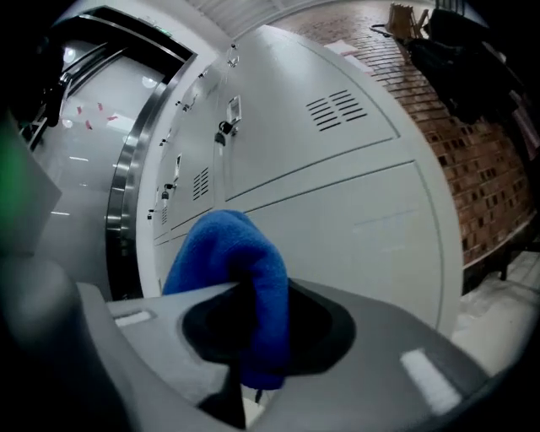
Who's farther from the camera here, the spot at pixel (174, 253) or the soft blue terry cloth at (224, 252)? The spot at pixel (174, 253) is the farther one.
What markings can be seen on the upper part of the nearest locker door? The door has two groups of short, dark, parallel ventilation slots.
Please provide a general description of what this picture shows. A wide-angle view shows a grey gripper holding a blue cloth in front of pale metal lockers, with a glossy panel to the left and a brown tiled or brick-like surface to the right.
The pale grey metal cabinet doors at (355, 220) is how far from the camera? About 4.4 inches from the camera.
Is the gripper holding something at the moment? Yes, it is.
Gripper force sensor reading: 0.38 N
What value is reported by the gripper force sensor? The gripper force sensor reports a value of 0.38 N.
